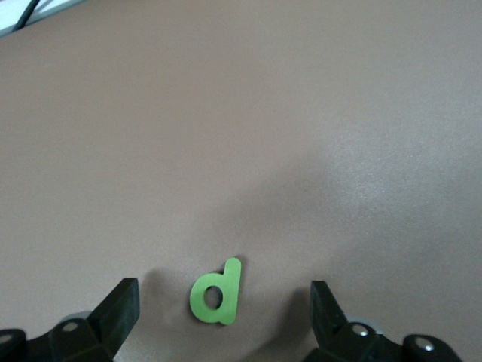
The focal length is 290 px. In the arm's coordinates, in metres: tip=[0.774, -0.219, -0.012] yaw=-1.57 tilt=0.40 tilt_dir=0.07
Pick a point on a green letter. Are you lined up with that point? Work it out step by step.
Green letter: pixel (227, 282)
Going straight down, the gripper lands at: (225, 294)
Offset right in the image ~ 0.002 m
Offset up in the image ~ 0.006 m
Image right, in the arm's axes = (cos(yaw), sin(yaw)) = (cos(-1.57), sin(-1.57)) = (0.001, -1.000)
Image up, in the arm's axes = (-sin(yaw), cos(yaw)) = (1.000, 0.001)
Move = offset right * image right + offset up * image up = 0.002 * (0.001, -1.000) + 0.006 * (1.000, 0.001) = (0.006, -0.002) m
Target = tip + move = (0.774, -0.219) + (0.006, -0.002) = (0.780, -0.221) m
Length of the move = sqrt(0.006**2 + (-0.002)**2) = 0.006 m
Lined up (within 0.02 m)? 0.006 < 0.02, so yes
